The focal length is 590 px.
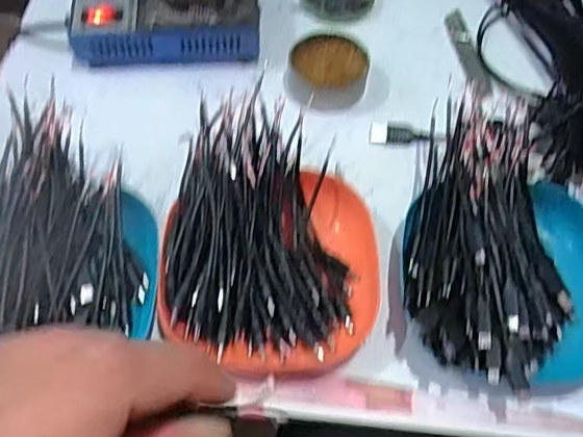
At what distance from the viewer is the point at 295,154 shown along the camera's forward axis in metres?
0.408

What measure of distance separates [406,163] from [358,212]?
7.5 centimetres

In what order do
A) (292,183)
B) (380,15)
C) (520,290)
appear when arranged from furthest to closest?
(380,15) → (292,183) → (520,290)

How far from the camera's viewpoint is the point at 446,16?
532 millimetres

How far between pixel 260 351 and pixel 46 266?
0.477ft

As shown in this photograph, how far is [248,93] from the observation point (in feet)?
1.348

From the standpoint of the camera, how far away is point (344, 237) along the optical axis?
0.412 metres

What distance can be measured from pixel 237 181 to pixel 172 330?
104 mm

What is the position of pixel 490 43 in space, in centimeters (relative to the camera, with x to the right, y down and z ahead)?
(17.2, -15.2, 51.4)

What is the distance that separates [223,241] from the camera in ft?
1.253

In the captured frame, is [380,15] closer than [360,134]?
No

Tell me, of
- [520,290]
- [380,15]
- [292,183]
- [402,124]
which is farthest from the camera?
[380,15]

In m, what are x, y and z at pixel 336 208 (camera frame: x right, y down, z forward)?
(0.032, -0.007, 0.423)

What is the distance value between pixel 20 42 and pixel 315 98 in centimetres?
25.6

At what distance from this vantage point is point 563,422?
368 millimetres

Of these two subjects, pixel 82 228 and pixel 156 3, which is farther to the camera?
pixel 156 3

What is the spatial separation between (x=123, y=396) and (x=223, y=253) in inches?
9.61

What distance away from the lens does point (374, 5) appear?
538mm

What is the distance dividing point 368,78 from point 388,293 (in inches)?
7.52

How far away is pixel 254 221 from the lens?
39.4 centimetres

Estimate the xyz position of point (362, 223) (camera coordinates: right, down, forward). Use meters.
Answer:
(0.048, 0.003, 0.403)

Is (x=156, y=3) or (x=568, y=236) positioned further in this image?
(x=156, y=3)

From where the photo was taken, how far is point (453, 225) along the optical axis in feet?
1.257
